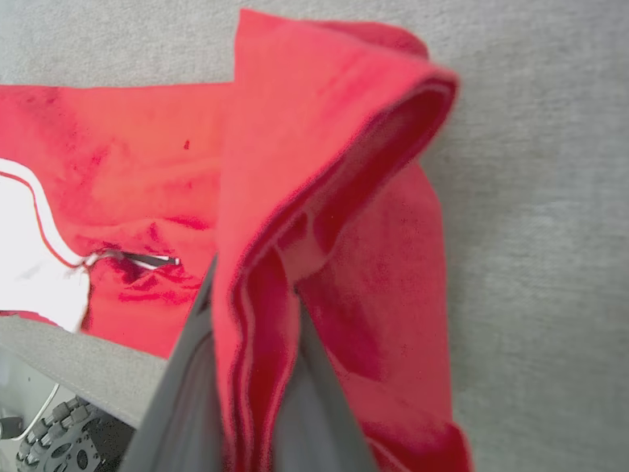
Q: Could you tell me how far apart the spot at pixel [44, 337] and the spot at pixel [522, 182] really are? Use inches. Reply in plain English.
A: The segment joining the spot at pixel [44, 337] and the spot at pixel [522, 182] has a length of 12.2 in.
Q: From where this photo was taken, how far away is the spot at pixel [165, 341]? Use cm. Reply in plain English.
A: The camera is separated from the spot at pixel [165, 341] by 18.9 cm.
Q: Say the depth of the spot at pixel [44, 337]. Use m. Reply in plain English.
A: The spot at pixel [44, 337] appears at a camera distance of 0.264 m.
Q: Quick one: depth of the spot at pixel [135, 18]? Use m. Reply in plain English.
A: In camera coordinates, the spot at pixel [135, 18] has a depth of 0.236 m.
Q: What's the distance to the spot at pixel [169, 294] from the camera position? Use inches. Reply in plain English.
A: The spot at pixel [169, 294] lies at roughly 7.5 in from the camera.
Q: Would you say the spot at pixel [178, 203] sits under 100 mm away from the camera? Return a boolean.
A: False
